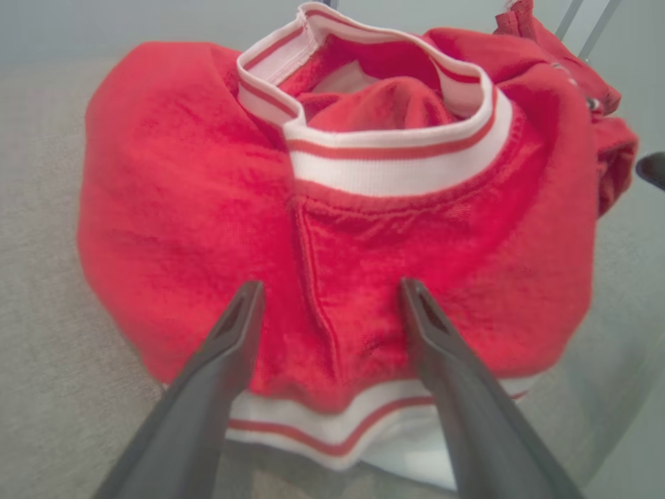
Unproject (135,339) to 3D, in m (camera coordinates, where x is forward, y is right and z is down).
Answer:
(0.106, -0.062, 0.029)

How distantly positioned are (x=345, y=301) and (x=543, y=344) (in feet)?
0.191

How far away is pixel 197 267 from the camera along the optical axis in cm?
10.6

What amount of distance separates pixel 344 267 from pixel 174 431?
5.5 centimetres

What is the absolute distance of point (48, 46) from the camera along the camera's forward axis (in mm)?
500

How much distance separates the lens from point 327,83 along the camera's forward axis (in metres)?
0.186

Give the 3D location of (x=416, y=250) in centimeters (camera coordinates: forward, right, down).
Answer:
(10.0, 2.5, 0.0)

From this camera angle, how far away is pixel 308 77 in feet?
0.608

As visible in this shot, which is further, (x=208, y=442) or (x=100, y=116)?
(x=100, y=116)

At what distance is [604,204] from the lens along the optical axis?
5.06 inches

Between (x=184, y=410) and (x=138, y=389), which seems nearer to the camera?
(x=184, y=410)

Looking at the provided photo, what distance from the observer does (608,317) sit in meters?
0.204

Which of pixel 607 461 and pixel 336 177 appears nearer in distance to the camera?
pixel 336 177

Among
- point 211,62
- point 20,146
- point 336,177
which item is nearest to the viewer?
point 336,177

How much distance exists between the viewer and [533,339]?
3.70 inches

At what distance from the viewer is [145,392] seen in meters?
0.122

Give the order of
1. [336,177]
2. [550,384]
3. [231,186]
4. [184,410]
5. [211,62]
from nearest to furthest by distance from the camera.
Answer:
[184,410]
[336,177]
[231,186]
[211,62]
[550,384]

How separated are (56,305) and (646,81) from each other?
1.452 m

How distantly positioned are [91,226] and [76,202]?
0.239 ft

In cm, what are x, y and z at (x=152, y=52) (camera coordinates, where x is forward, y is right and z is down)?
(14.3, -7.4, -8.2)

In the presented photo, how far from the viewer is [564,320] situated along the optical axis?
9.5cm

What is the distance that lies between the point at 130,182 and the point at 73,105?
17.0 cm

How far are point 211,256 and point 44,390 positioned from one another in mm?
80
